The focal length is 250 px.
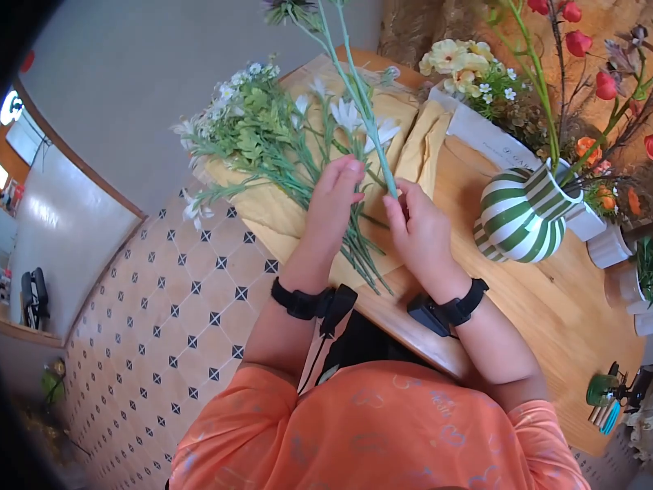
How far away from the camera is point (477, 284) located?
0.27m

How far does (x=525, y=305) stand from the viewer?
34.1 cm

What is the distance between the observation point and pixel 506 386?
0.22 metres

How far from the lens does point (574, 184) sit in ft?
0.62

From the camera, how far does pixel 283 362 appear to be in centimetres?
30.3

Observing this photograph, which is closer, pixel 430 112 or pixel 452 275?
pixel 452 275

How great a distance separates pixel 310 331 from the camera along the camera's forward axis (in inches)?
13.00

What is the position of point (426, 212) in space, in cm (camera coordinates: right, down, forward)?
(10.4, -3.4, 24.6)

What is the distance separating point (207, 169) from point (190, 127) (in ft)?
0.35

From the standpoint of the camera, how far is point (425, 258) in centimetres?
26.1

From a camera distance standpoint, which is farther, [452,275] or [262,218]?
[262,218]

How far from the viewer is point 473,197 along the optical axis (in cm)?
40.3

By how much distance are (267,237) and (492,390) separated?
1.268 feet

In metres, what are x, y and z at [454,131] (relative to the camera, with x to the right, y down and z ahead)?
(0.270, -0.251, 0.454)

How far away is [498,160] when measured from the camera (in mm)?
418

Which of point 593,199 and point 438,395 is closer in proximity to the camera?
point 438,395

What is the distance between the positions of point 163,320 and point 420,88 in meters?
1.55

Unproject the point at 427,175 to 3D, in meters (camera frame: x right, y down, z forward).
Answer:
(0.156, -0.109, 0.359)

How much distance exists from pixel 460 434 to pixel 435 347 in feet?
0.59

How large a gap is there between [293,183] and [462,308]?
0.33 m

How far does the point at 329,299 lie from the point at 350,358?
0.26 m
